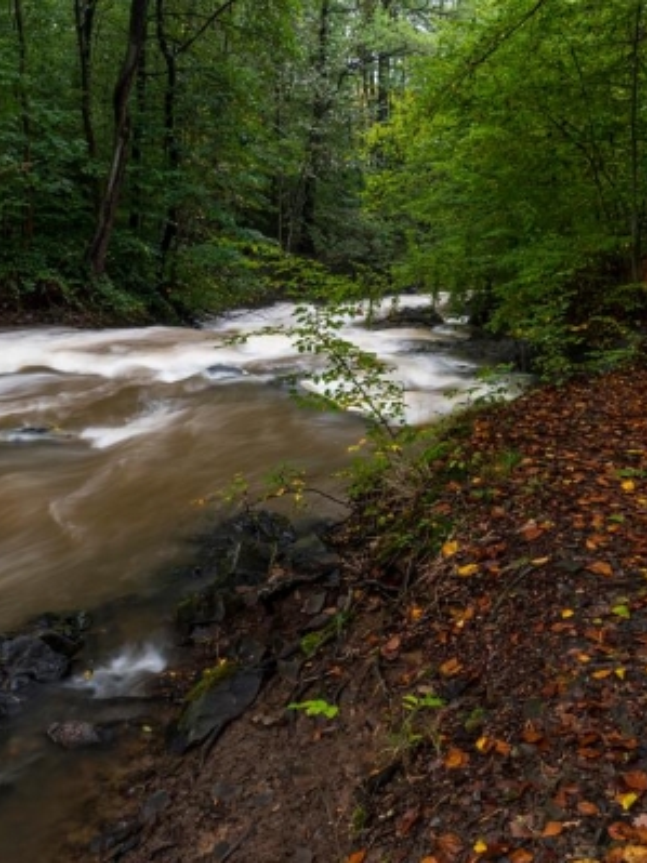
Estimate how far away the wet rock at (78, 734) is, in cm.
416.0
